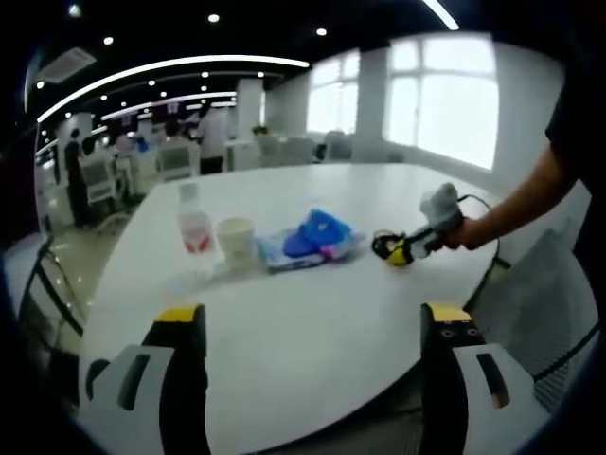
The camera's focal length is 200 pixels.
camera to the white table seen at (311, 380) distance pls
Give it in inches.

7.3

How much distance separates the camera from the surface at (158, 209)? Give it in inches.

23.2

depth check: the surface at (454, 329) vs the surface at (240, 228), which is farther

surface at (240, 228)

